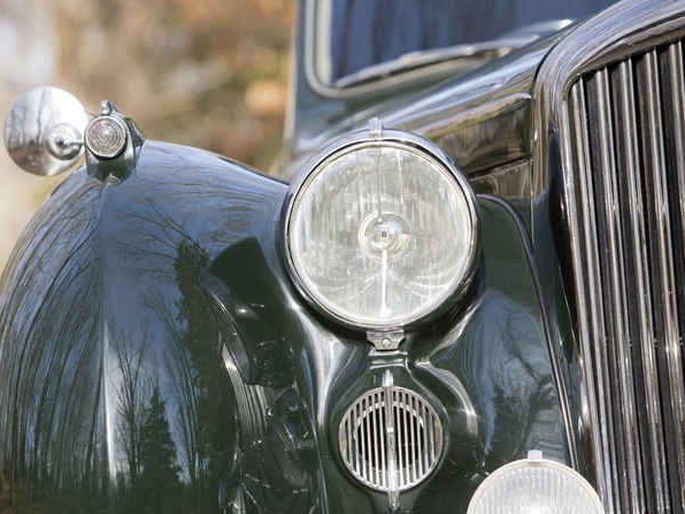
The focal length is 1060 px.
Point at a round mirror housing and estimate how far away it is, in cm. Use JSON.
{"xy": [45, 131], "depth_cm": 145.4}
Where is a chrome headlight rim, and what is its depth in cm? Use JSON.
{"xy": [426, 154], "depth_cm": 124.9}
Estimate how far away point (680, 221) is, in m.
1.24
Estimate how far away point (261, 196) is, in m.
1.39
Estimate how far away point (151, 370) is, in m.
1.22
